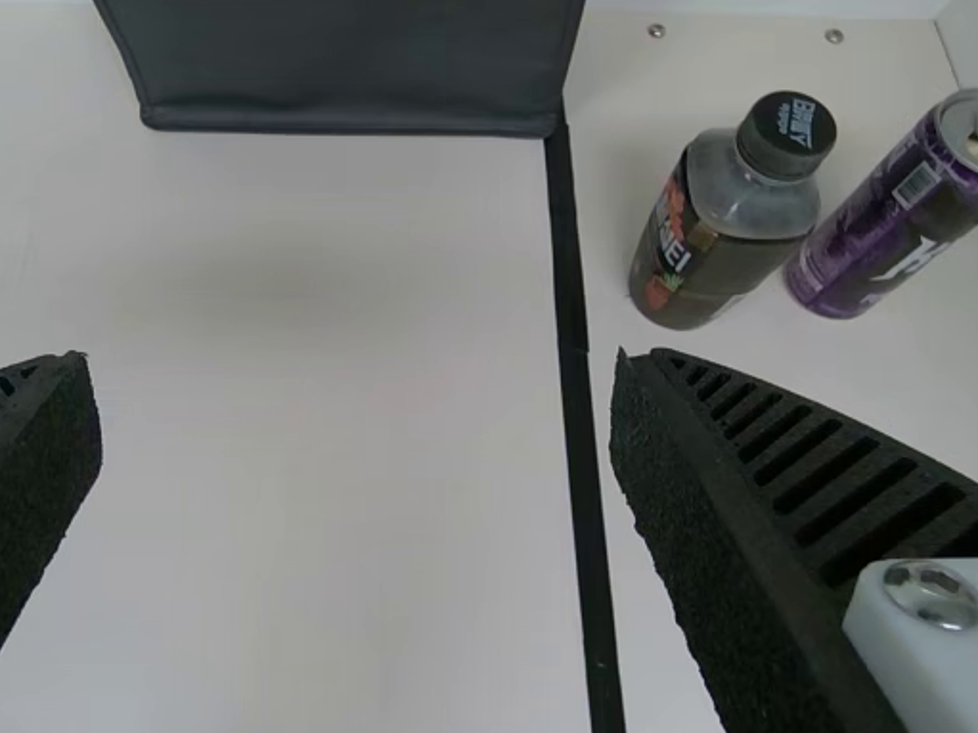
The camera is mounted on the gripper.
Prompt: Judging by the image, how wide do you think the bottle located at <724, 211> is? Answer in inches.
Response: 3.0

Prompt: what's the real distance the purple can located at <915, 209> to the bottle located at <724, 211>
Answer in inches.
Response: 4.2

Prompt: What's the depth to the bottle located at <724, 211>? Answer in inches.
Response: 14.7

Prompt: Depth estimate for the purple can located at <915, 209>, please. Answer in inches.
Response: 15.2

